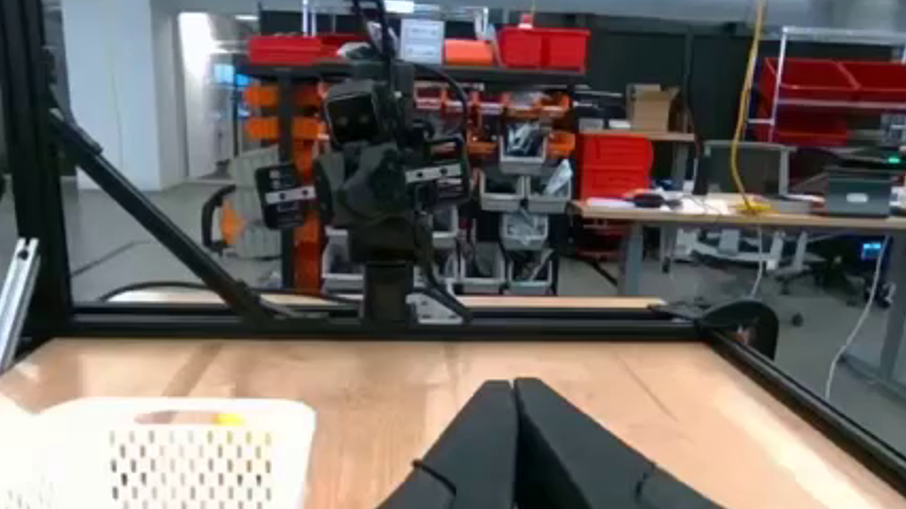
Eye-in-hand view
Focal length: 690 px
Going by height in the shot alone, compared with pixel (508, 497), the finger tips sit higher.
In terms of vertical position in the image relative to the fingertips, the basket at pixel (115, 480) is further down.
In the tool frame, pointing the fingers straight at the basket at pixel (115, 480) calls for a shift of 20.0 centimetres to the left and 18.7 centimetres down.
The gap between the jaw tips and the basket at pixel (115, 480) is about 36.0 centimetres.
